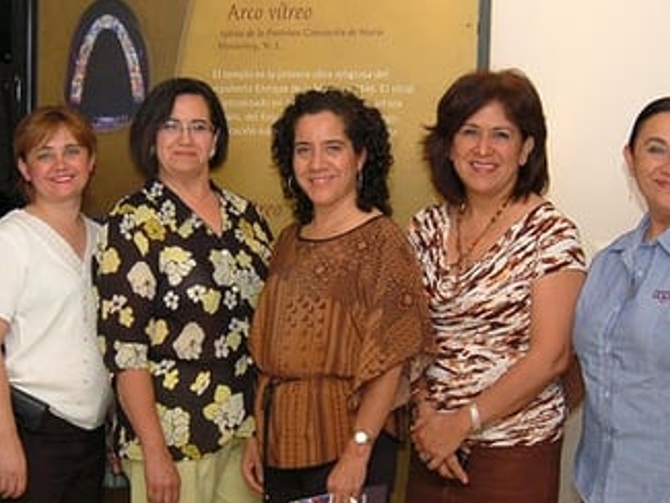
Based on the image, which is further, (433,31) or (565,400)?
(433,31)

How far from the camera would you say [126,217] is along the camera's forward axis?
2.97m

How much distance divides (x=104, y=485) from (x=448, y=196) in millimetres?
1240

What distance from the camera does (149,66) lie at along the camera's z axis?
3504 millimetres

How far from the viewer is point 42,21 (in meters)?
3.57

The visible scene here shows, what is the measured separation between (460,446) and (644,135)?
78 cm

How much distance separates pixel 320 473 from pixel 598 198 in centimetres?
112

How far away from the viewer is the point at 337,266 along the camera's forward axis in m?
2.77

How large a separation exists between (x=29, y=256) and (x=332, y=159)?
81 centimetres

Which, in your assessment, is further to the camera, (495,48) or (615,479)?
(495,48)

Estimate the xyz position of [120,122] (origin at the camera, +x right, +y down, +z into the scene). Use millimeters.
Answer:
(-618, -369, 3519)

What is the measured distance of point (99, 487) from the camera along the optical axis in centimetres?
320

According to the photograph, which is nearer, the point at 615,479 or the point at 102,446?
the point at 615,479

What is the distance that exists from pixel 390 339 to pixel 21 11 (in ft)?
5.33

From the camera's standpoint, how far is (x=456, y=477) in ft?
8.91

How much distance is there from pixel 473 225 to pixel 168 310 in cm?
75

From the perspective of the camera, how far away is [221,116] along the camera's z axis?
3.12 metres

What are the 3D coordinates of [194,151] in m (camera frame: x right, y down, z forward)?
(-0.34, -0.24, 3.00)

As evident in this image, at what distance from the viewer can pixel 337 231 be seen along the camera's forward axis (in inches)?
112

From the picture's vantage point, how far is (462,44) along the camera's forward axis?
3.31 meters

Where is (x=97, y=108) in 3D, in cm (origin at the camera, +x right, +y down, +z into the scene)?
(-69, -41, 353)
